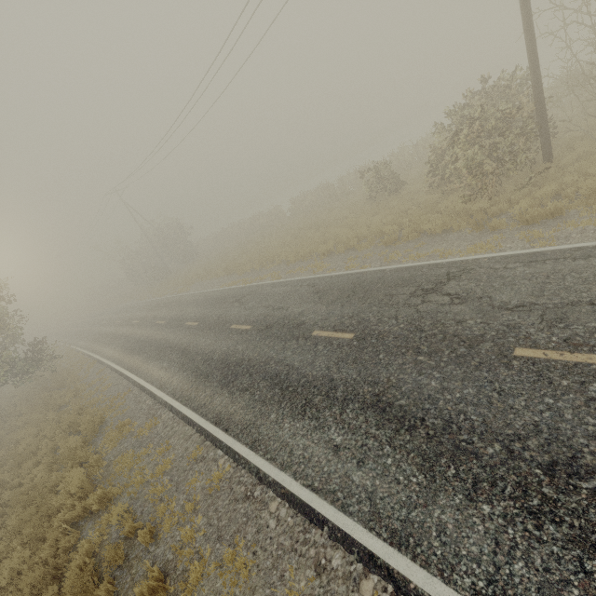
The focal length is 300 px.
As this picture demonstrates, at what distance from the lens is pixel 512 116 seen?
9531 mm

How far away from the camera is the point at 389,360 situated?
636 cm

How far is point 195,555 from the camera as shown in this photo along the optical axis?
5.18 metres

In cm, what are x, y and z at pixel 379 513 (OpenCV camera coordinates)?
(114, 300, 415)

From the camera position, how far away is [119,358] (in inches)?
683

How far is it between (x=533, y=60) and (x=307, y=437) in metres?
13.2

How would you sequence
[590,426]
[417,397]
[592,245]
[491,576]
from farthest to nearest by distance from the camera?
1. [592,245]
2. [417,397]
3. [590,426]
4. [491,576]

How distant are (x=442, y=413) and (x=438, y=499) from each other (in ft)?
4.21

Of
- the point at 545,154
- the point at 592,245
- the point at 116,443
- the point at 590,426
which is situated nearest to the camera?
the point at 590,426

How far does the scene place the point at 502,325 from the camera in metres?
5.68

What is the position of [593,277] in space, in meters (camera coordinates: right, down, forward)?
(5.59, -0.40, 5.63)

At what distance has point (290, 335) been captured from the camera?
9.42 m

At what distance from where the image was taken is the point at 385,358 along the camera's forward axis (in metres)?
6.50

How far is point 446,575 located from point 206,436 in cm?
591

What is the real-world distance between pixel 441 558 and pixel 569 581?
3.77 feet

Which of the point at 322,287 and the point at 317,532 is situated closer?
the point at 317,532

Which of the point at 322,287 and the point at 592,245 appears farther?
the point at 322,287

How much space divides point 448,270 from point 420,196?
8230mm

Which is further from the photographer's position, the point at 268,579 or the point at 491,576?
the point at 268,579

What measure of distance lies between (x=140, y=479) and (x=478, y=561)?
7.46 m

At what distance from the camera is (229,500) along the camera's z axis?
577 cm

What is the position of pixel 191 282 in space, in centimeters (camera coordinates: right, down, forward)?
(-955, -138, 2669)

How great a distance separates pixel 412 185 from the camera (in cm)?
1753
